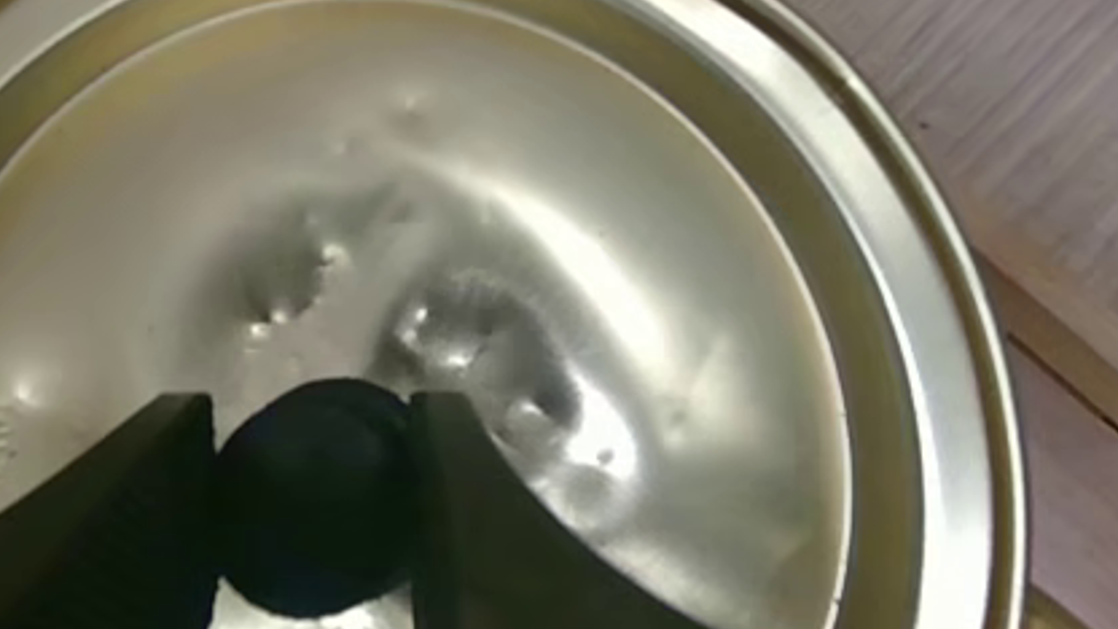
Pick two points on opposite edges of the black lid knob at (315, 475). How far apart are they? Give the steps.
Physical size ~ 2.7 cm
Endpoints: (315, 383), (315, 619)
Size in pixels = 619 - 383 = 236 px
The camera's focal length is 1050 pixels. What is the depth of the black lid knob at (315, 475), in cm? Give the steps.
Depth = focal length * physical size / size in pixels = 1050 * 2.7 / 236 = 12.0 cm
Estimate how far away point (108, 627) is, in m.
0.09
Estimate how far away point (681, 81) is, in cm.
13.8
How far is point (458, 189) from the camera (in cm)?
14.2
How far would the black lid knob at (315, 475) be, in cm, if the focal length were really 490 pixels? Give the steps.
Depth = focal length * physical size / size in pixels = 490 * 2.7 / 236 = 5.6 cm
